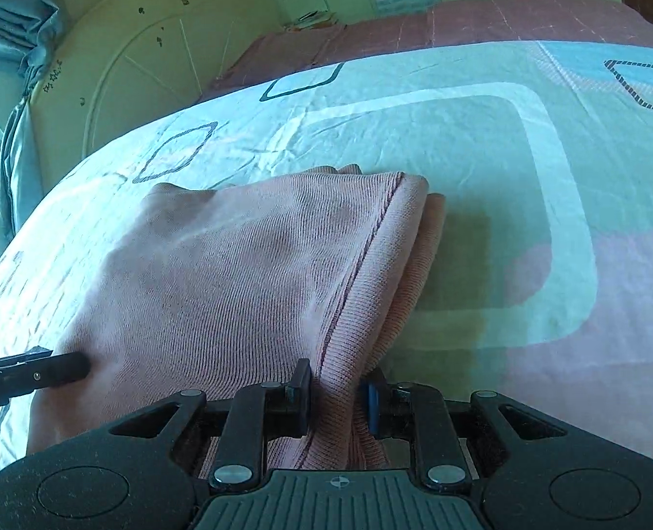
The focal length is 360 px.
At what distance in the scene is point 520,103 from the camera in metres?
0.248

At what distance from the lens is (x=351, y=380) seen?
11.4cm

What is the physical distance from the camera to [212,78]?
4.671ft

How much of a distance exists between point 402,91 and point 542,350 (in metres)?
0.277

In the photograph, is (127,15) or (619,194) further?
(127,15)

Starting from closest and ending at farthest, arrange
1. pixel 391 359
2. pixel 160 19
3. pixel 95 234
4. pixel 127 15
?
pixel 391 359 → pixel 95 234 → pixel 127 15 → pixel 160 19

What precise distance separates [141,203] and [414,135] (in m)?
0.223

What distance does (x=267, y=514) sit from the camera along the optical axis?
1.81 inches

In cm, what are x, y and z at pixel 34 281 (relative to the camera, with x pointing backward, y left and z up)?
(-37.7, 39.7, -1.7)

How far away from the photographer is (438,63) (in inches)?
13.28

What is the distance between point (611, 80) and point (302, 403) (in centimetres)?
37.7

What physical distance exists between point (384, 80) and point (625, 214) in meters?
0.276

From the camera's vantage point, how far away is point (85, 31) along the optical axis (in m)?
0.807

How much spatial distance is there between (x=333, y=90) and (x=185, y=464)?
0.390m

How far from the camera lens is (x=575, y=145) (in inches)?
7.80

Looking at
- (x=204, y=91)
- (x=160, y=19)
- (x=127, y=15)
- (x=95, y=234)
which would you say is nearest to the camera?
(x=95, y=234)

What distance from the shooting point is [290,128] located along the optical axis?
1.139ft

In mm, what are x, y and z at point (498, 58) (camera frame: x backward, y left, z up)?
(-310, -179, 222)

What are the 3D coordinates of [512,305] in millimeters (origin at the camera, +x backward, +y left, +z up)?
(-152, -86, -18)

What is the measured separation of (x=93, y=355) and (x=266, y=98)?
37.0 cm

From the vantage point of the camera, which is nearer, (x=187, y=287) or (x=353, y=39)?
(x=187, y=287)

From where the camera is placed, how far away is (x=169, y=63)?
117.7 cm

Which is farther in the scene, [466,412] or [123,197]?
[123,197]
